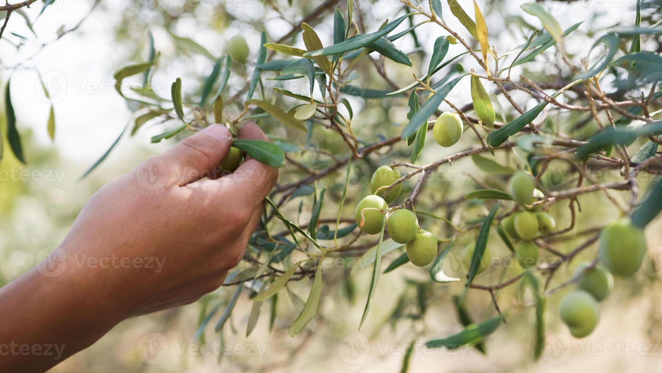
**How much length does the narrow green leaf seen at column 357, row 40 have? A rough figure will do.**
6 centimetres

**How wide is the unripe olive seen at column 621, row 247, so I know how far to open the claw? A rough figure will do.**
2 centimetres

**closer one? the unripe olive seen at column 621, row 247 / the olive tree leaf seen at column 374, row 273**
The unripe olive

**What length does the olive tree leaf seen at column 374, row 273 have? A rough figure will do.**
6 centimetres

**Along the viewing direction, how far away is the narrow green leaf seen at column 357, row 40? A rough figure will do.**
28 centimetres

